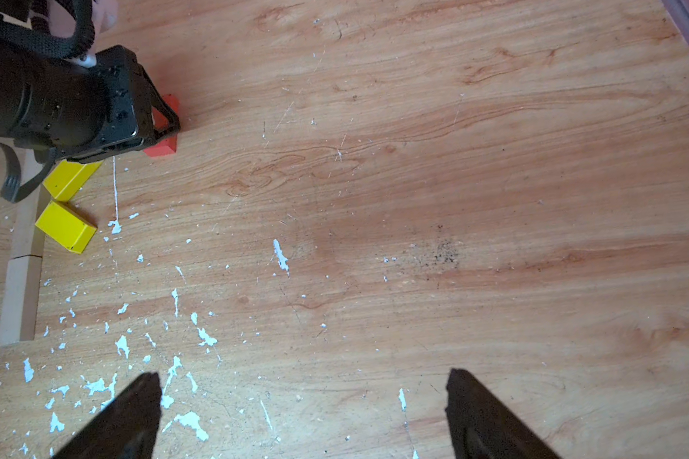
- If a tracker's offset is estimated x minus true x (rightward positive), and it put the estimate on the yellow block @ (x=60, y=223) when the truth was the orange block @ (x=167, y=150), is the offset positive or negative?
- negative
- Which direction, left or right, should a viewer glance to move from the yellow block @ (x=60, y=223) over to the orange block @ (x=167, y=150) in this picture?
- right
